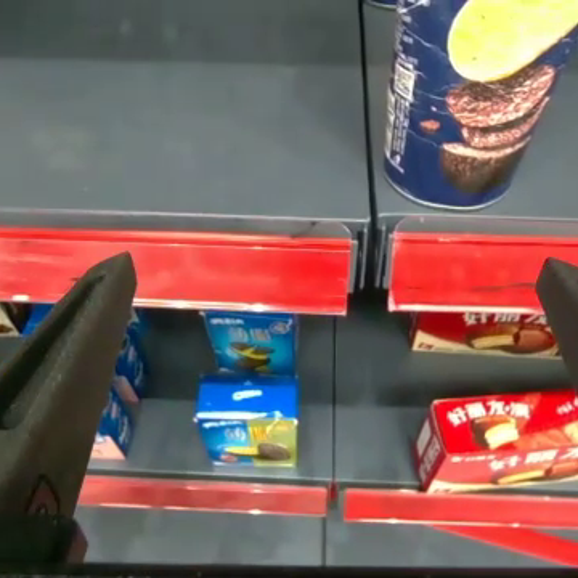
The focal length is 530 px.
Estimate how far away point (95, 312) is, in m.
0.100
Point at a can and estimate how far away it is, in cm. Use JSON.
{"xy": [482, 48], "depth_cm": 21.0}
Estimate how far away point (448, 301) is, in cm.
28.6
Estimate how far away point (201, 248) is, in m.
0.277
